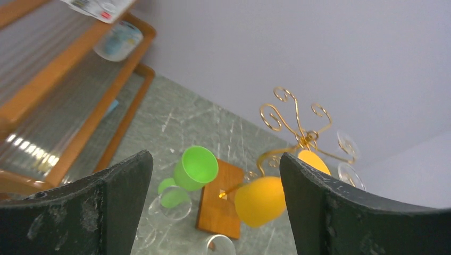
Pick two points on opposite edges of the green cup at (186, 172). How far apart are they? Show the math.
Real size ~ 6.9 cm
Endpoints: (176, 165), (203, 186)
Apparent size = sqrt((203 - 176)**2 + (186 - 165)**2) = 34 px
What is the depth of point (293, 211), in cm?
12.0
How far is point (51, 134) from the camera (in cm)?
39.0
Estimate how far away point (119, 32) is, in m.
0.566
